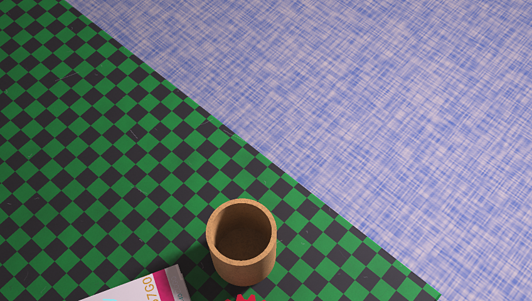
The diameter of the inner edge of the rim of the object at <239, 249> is 47 mm.
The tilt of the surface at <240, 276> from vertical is 0 deg.
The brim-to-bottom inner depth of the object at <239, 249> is 55 mm.
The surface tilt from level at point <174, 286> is 0 deg.
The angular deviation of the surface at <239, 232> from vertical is 89 deg.
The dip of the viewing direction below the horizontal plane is 63 deg.
